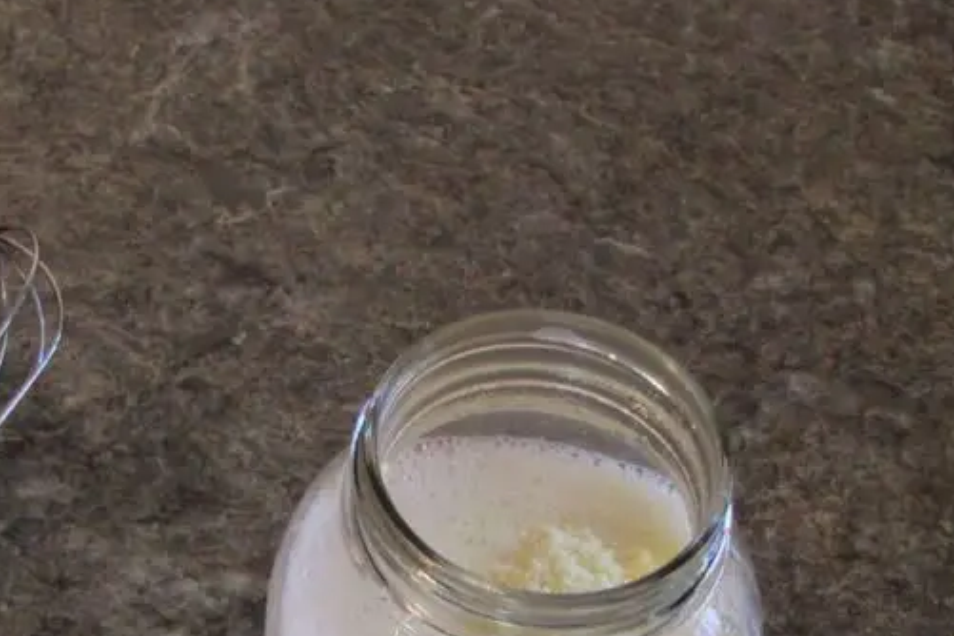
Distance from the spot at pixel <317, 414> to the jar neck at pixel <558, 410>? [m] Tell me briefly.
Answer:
It comes to 0.172 m.
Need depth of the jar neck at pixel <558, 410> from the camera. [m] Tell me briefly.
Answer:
Looks like 0.721 m.
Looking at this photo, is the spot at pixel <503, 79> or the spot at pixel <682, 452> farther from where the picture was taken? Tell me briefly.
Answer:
Farther: the spot at pixel <503, 79>
